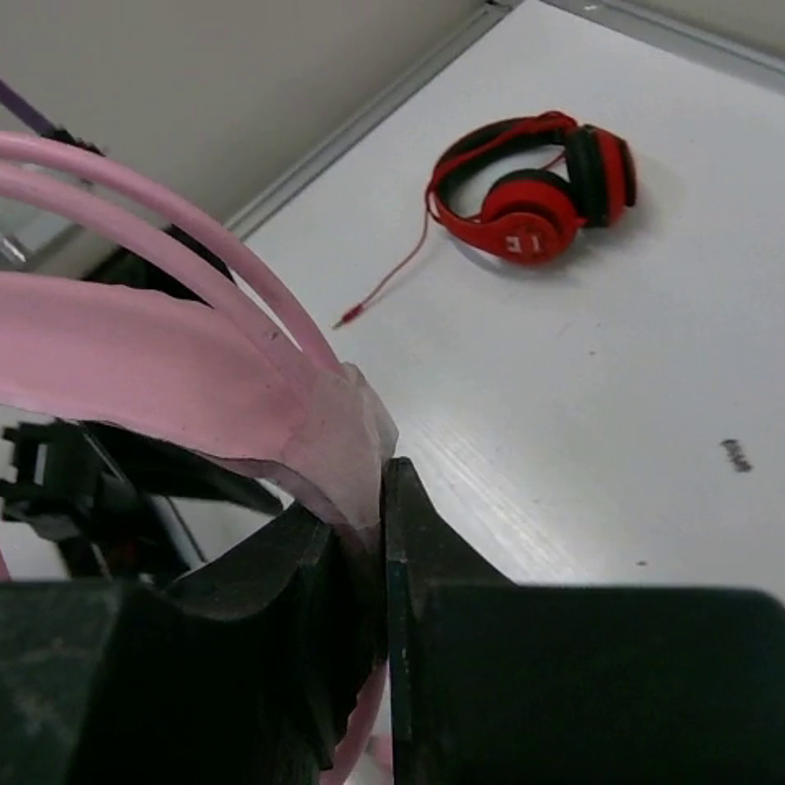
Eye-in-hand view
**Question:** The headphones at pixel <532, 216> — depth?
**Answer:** Roughly 54.9 cm from the viewpoint.

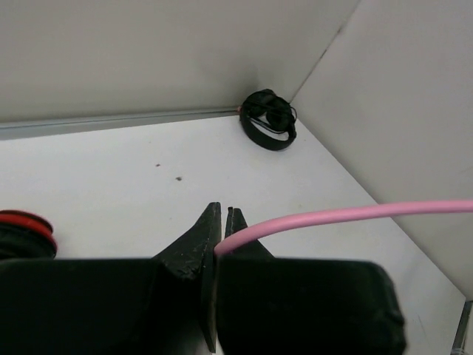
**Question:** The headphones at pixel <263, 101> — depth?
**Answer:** Roughly 76.7 cm from the viewpoint.

